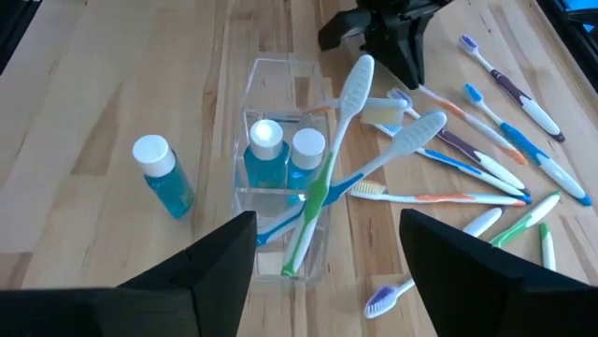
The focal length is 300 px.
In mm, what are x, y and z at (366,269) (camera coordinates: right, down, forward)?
(54, 88, 264)

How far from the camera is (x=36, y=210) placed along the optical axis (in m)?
0.258

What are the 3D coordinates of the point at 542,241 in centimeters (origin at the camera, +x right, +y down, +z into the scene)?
(22.9, 7.1, 29.0)

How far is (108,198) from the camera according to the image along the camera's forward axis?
270mm

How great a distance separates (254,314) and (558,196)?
324mm

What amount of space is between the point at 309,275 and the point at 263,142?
124mm

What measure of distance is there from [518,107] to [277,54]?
12.04 inches

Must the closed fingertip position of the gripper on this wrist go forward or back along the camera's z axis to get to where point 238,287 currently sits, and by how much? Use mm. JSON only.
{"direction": "back", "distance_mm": 25}

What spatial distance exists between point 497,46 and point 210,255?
501 millimetres

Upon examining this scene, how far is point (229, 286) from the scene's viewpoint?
0.076 m

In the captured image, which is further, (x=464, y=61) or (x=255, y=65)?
(x=464, y=61)

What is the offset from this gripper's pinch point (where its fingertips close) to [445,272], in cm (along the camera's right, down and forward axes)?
(2.6, 0.9, -3.0)

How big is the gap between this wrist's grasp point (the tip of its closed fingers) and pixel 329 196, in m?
0.085

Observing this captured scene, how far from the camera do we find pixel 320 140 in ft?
0.681

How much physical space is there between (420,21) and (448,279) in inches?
12.27

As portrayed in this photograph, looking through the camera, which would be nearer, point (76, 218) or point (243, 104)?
point (76, 218)

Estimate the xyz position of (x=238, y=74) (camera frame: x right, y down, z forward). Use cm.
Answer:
(-7.8, -11.0, 35.4)

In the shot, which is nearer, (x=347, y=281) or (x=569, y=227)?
(x=347, y=281)

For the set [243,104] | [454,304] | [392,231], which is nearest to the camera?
[454,304]

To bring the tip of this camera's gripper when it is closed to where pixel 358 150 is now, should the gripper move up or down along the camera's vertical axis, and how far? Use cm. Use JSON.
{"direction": "up", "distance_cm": 3.8}

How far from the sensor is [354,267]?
264 mm

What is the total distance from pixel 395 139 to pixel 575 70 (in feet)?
1.402

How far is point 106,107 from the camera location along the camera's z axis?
0.314 metres

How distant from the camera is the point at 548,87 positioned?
15.61 inches

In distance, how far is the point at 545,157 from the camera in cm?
33.1

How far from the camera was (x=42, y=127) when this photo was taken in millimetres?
294

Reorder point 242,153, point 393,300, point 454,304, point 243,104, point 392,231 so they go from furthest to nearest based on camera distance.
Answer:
1. point 243,104
2. point 242,153
3. point 392,231
4. point 393,300
5. point 454,304
